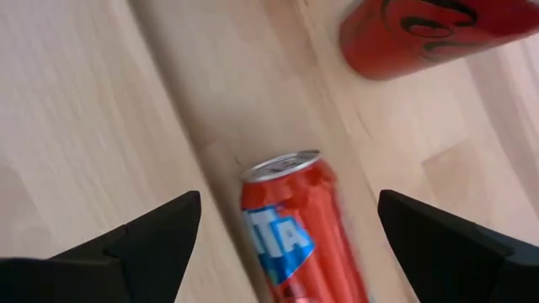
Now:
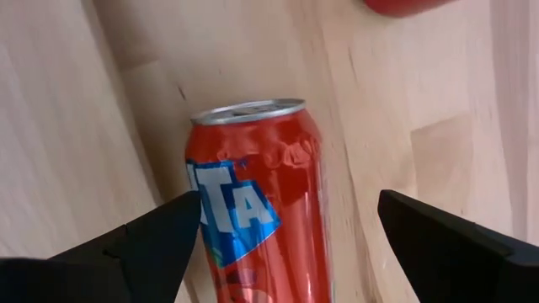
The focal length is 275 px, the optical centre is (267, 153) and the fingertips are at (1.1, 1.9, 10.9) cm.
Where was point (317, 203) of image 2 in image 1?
[341, 227]
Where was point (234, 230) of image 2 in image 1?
[282, 254]
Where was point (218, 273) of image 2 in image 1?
[276, 290]
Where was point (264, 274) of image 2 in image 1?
[310, 285]
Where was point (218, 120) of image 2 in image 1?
[261, 178]
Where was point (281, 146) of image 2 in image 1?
[308, 188]
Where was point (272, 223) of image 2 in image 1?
[309, 245]
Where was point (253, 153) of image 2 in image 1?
[288, 197]
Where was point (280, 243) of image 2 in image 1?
[318, 259]
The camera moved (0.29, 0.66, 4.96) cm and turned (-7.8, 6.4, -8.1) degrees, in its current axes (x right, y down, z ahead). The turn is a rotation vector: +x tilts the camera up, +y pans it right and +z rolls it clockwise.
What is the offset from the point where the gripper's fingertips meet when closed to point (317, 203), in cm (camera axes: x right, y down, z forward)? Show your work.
Match in image 1: (341, 227)
Lens distortion: small, but the parallax is too slight for a reliable depth
Depth by eye ≈ 12.0 cm
Right of the camera = (x - centre x) * depth / focal length = (317 - 267) * 12.0 / 275 = 2.2 cm
Down from the camera = (y - centre y) * depth / focal length = (203 - 153) * 12.0 / 275 = 2.2 cm
Offset = (right, down, depth) - fingertips = (2.2, 2.2, 12.0) - (1.1, 1.9, 10.9) = (1.1, 0.3, 1.1) cm
Between the fingers? maybe
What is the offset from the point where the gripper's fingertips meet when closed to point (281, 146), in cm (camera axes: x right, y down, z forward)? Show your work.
Match in image 1: (308, 188)
Lens distortion: small
Without the rotation = (308, 188) rotated by (7.8, -6.4, 8.1) degrees = (274, 153)
Parallax in x = 274 - 281 = -7 px, too small to triangulate
Depth by eye ≈ 10.3 cm
Right of the camera = (x - centre x) * depth / focal length = (281 - 267) * 10.3 / 275 = 0.5 cm
Down from the camera = (y - centre y) * depth / focal length = (146 - 153) * 10.3 / 275 = -0.3 cm
Offset = (right, down, depth) - fingertips = (0.5, -0.3, 10.3) - (1.1, 1.9, 10.9) = (-0.6, -2.2, -0.6) cm
Between the fingers? no
